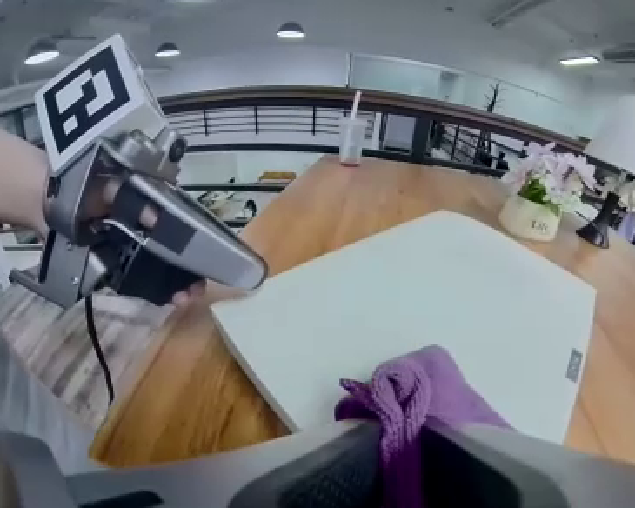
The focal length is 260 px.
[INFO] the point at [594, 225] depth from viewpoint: 16.2 in
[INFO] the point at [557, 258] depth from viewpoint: 14.2 in
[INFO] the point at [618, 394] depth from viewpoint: 5.0 in
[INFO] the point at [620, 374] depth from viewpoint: 5.6 in
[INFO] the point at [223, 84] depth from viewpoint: 220.4 in
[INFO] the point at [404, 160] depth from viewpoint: 40.5 in
